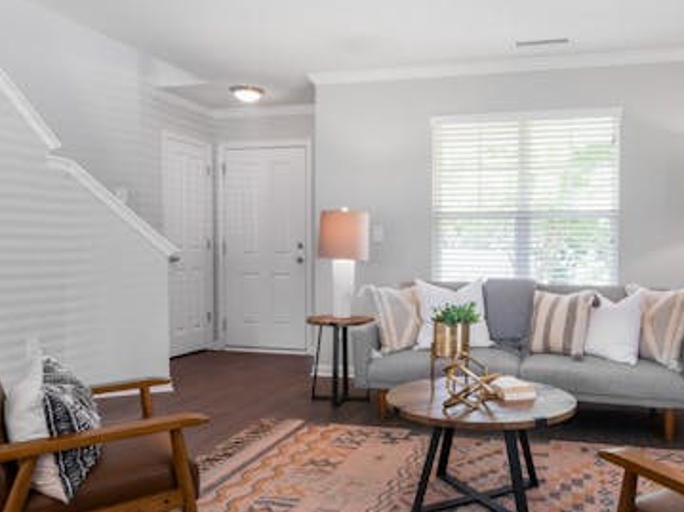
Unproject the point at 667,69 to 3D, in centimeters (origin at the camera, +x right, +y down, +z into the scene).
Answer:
(232, -133, 446)

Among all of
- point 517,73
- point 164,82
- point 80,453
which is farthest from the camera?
point 164,82

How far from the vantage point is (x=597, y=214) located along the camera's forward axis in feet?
15.2

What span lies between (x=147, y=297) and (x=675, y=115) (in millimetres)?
4028

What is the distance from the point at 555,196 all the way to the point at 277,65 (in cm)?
239

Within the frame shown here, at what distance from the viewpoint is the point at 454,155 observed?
5.08 m

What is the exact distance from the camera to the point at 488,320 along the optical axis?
4301mm

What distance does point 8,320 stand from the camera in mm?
4236

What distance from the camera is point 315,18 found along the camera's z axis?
426 cm

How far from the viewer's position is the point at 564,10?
12.8 ft

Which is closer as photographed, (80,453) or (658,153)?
(80,453)

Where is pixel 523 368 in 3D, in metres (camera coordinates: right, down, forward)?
(1.09, 0.67, 3.75)

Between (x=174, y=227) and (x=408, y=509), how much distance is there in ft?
14.7

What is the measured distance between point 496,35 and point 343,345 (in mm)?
2368

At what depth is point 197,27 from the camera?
4575 millimetres

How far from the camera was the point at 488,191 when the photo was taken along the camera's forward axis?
496 centimetres

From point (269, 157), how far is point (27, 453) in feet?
17.1

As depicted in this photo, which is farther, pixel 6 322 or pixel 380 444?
pixel 6 322

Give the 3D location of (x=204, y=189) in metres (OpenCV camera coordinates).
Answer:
(-1.34, -0.65, 6.84)

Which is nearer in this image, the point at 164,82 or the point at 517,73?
the point at 517,73

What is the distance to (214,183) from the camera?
6956 millimetres

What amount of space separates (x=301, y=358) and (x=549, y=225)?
2.77 m

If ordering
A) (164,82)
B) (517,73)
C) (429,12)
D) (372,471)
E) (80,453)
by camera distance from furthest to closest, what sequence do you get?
(164,82) → (517,73) → (429,12) → (372,471) → (80,453)
